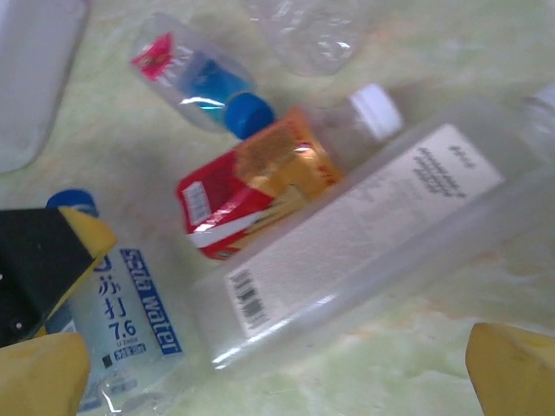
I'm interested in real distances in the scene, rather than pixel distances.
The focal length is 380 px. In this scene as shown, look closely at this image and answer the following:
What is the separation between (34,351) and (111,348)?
0.129 meters

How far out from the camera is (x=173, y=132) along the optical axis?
33.3 centimetres

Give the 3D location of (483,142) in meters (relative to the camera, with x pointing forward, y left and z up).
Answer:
(0.150, -0.081, 0.026)

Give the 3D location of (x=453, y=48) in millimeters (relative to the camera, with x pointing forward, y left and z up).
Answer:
(230, -107, 98)

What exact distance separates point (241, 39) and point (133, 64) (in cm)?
9.5

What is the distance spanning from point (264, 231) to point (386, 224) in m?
0.070

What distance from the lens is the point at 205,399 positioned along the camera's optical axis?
0.240 metres

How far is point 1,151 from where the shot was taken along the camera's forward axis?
1.364 feet

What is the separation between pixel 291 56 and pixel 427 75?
8.5 centimetres

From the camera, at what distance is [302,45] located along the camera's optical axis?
0.779 ft

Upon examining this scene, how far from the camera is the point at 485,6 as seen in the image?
0.747 feet

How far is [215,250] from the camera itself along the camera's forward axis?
0.212 metres

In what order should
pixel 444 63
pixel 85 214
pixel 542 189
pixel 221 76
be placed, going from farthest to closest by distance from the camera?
1. pixel 221 76
2. pixel 444 63
3. pixel 85 214
4. pixel 542 189

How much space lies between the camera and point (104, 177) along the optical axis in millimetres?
362

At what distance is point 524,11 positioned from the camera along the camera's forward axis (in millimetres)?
215

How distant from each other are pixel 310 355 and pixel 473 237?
11.1cm

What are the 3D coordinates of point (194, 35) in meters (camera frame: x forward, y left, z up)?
(0.276, 0.061, 0.128)

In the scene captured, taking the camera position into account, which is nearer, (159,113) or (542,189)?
(542,189)

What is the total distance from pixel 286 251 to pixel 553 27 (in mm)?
190

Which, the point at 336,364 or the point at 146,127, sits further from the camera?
the point at 146,127

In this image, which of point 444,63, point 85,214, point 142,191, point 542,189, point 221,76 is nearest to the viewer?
point 542,189

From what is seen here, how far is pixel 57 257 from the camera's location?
6.91 inches

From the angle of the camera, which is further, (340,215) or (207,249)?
(207,249)
